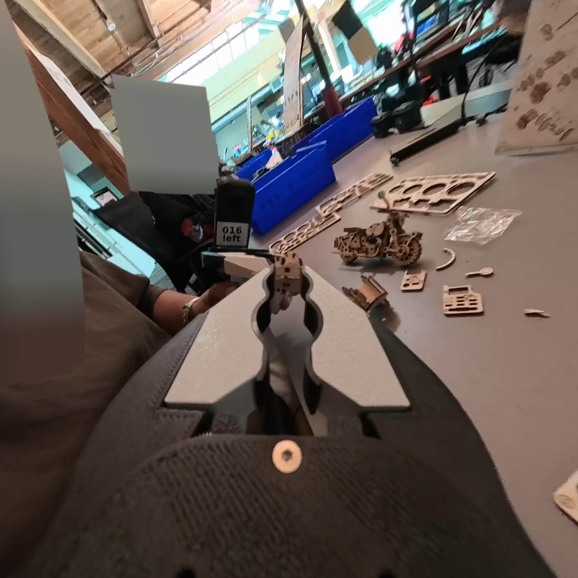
How far is the spot at pixel column 97, row 536 from where the picture was taken, in meters? Format: JSON Answer: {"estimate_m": 0.04}
How far is the spot at pixel column 116, row 311 from where the picture was taken, in meters? Format: JSON Answer: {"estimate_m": 0.28}
How far is the spot at pixel column 352, row 43 from where the picture was taken, in meters? Format: JSON Answer: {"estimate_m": 2.23}
How far is the spot at pixel column 396, row 68 from where the picture was taken, in meters? Format: JSON Answer: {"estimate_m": 1.97}
How far is the spot at pixel column 244, row 259 from where the picture was taken, in meters? Format: JSON Answer: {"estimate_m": 0.20}
How far is the spot at pixel column 471, row 3 from where the picture was taken, in meters? Format: JSON Answer: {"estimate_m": 1.48}
Is the spot at pixel column 160, row 69 less than 10 metres from the camera? Format: JSON Answer: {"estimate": true}
